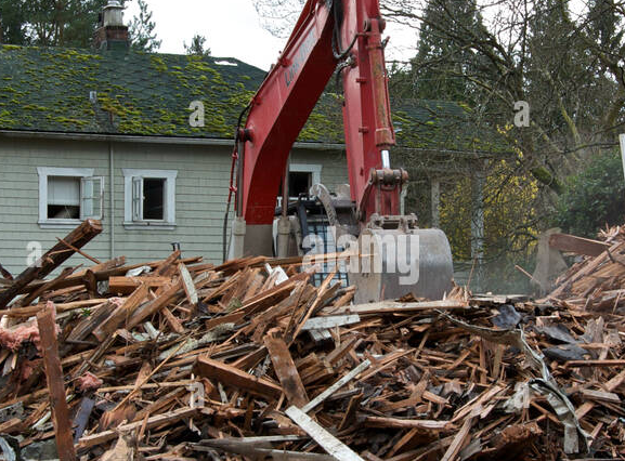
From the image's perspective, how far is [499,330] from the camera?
751 cm

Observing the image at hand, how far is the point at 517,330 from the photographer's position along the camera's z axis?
24.7ft

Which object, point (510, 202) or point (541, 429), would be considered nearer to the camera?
point (541, 429)

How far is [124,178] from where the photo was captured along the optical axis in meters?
21.1

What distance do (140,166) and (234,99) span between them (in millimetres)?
3072

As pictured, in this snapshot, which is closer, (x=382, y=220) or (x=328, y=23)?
(x=382, y=220)

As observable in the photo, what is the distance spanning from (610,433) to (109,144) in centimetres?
1561

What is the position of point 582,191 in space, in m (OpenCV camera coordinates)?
(4.48, -0.65, 16.85)

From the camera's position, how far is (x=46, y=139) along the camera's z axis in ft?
67.9

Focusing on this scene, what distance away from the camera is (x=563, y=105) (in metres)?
21.8

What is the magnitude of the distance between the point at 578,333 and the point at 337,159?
14037 mm

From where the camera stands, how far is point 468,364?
24.4ft

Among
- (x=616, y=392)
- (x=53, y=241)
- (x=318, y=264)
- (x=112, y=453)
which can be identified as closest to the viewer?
(x=112, y=453)

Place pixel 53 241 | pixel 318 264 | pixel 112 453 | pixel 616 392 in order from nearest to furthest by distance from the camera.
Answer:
pixel 112 453
pixel 616 392
pixel 318 264
pixel 53 241

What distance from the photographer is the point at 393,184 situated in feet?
27.1

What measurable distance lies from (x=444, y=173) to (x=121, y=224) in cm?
675

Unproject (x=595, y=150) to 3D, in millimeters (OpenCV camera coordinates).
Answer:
(5826, -1635, 20974)

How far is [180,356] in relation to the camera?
23.8 ft

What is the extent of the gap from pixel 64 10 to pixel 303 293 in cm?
3260

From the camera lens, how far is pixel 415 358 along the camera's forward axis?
292 inches

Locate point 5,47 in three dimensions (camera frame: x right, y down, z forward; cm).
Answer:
(-686, -409, 2369)

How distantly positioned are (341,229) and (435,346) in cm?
371
